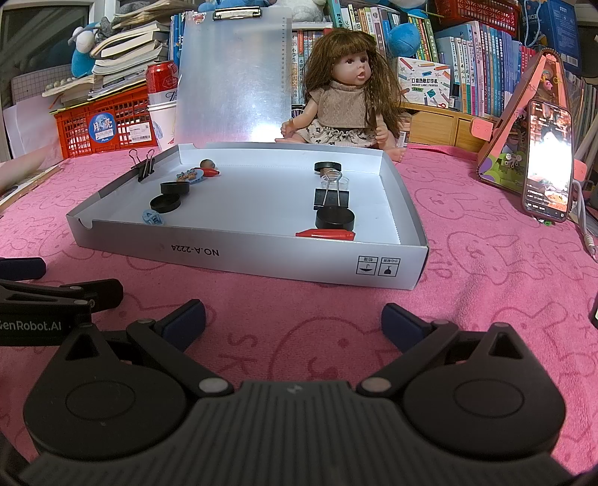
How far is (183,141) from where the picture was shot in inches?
18.77

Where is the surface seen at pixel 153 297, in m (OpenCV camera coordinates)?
(-0.097, 0.041, 0.170)

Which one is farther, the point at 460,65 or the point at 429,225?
the point at 460,65

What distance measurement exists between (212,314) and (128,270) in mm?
89

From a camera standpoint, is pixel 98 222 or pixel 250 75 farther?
pixel 250 75

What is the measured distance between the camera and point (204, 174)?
13.50 inches

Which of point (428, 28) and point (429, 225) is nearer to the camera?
point (429, 225)

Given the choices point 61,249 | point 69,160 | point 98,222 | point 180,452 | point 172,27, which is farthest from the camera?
point 69,160

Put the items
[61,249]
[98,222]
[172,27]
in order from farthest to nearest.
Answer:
[172,27]
[61,249]
[98,222]

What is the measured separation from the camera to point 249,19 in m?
0.434

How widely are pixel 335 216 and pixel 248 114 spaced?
340mm

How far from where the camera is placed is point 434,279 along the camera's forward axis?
7.42 inches

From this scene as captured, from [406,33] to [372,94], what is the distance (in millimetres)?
182

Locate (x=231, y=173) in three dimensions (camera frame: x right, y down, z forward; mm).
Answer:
(-85, -85, 353)

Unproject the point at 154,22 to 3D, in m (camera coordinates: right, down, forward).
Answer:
(-0.302, -0.462, 0.404)

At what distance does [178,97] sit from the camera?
0.462 meters

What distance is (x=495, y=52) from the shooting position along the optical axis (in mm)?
407

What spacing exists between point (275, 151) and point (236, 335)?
0.924ft

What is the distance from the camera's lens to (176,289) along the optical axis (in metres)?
0.177

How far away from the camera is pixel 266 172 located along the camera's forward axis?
1.156 ft

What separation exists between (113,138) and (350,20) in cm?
62.4

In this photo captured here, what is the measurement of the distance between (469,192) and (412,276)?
0.830 ft

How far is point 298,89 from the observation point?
1.581 ft
